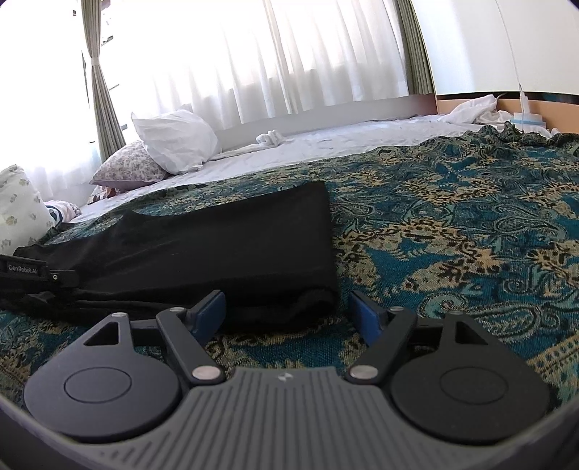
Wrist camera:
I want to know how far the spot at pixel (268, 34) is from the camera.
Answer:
approximately 137.1 centimeters
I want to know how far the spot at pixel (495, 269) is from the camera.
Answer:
approximately 14.0 centimeters
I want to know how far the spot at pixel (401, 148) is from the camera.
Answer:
approximately 55.7 centimeters
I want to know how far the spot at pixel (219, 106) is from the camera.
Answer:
approximately 158.7 centimeters
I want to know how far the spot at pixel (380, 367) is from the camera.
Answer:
approximately 5.9 centimeters
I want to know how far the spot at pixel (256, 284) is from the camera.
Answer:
approximately 15.1 centimeters
